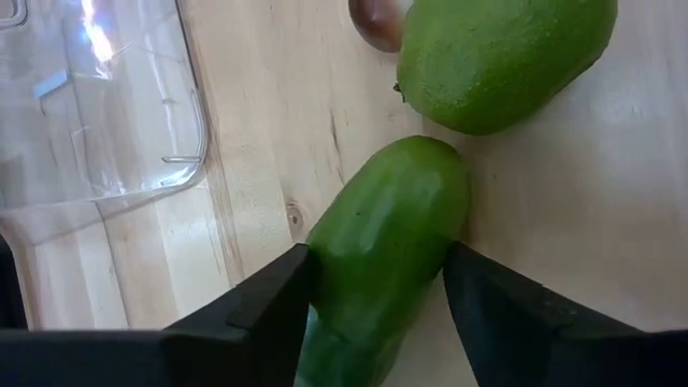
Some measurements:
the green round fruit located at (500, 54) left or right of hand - Right.
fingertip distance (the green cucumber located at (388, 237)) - 1.5 cm.
